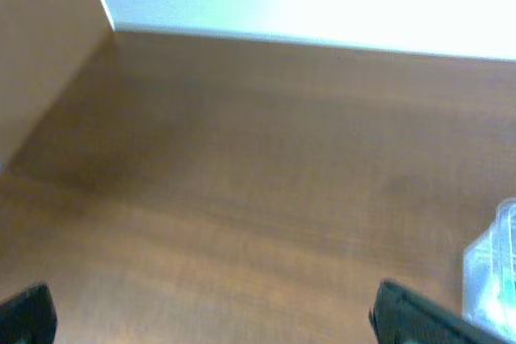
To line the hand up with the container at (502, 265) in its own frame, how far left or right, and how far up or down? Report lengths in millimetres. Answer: right by 283, then down by 144
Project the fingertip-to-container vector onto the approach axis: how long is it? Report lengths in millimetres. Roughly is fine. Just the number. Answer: 186
